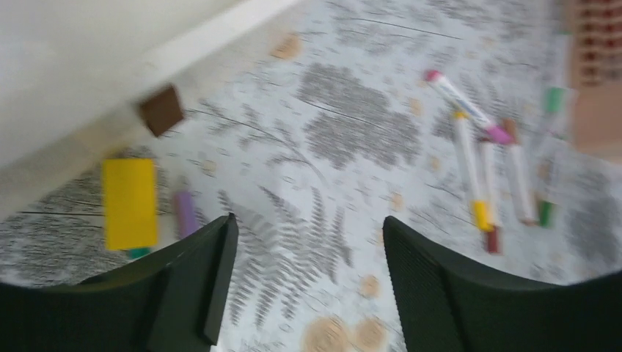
<question>Quick one: fingertip distance to the yellow block at [128, 174]?
A. 2.3 inches B. 4.2 inches</question>
<answer>B</answer>
<question>Please report the left/right offset of the brown end cap at [158, 109] from the gripper.
A. 3.0 inches to the right B. 3.0 inches to the left</question>
<answer>B</answer>
